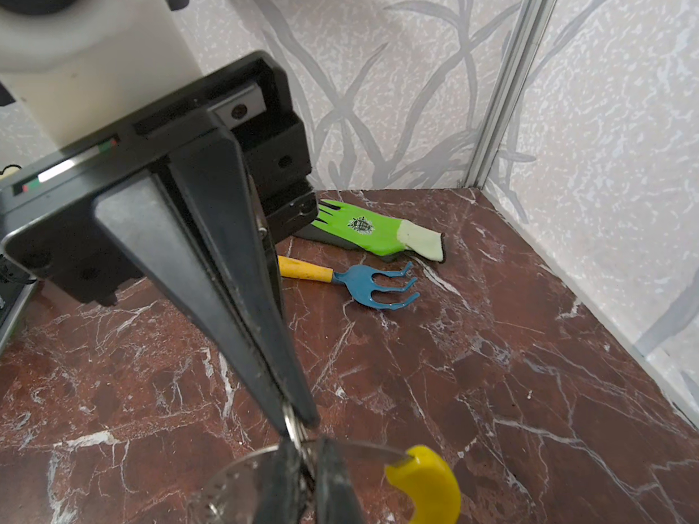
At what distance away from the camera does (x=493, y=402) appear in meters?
0.427

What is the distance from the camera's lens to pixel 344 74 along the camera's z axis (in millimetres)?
635

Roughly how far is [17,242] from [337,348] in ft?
1.202

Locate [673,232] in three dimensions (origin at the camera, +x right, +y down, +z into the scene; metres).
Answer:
(0.375, -0.035, 0.499)

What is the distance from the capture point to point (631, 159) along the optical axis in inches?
21.05

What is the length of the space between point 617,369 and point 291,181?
19.32 inches

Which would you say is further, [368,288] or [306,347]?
[368,288]

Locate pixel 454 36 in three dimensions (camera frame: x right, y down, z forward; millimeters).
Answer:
(171, -352, 641)

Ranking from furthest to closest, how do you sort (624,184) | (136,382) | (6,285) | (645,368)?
1. (624,184)
2. (645,368)
3. (6,285)
4. (136,382)

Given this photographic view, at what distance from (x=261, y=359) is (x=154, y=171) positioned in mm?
61

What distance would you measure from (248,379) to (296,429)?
1.6 cm

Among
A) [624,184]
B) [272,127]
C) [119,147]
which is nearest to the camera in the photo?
[119,147]

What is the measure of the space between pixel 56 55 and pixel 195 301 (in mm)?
60

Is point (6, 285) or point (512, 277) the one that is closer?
point (6, 285)

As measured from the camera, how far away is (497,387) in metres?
0.442

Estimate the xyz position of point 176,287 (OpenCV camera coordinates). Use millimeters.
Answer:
(-46, 6, 97)

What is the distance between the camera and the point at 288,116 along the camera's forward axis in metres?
0.141

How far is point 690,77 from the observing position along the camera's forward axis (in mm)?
469

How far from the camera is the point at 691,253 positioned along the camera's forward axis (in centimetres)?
48.3

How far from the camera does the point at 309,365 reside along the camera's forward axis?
16.47 inches

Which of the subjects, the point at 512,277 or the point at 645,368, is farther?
the point at 512,277

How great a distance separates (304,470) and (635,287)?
23.26 inches

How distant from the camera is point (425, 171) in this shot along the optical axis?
0.790 m
